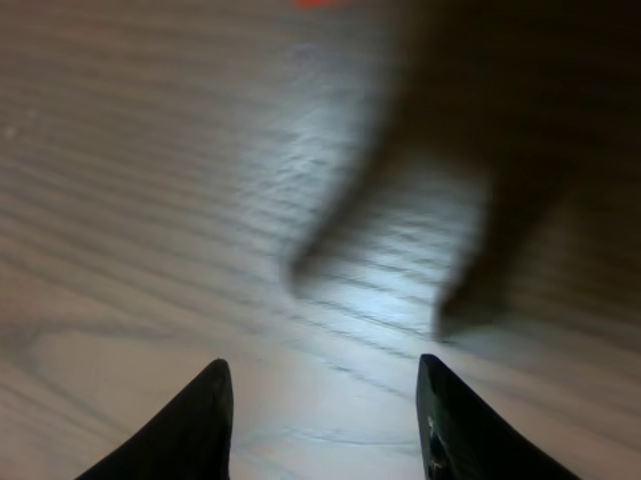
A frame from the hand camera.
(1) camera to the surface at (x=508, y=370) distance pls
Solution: 10.1 cm
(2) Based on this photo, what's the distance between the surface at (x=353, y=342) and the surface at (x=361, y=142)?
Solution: 5.3 cm
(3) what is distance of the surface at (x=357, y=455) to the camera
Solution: 13.6 cm
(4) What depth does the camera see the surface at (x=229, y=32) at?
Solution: 8.3 cm
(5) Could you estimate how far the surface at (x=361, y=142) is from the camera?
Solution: 8.5 cm
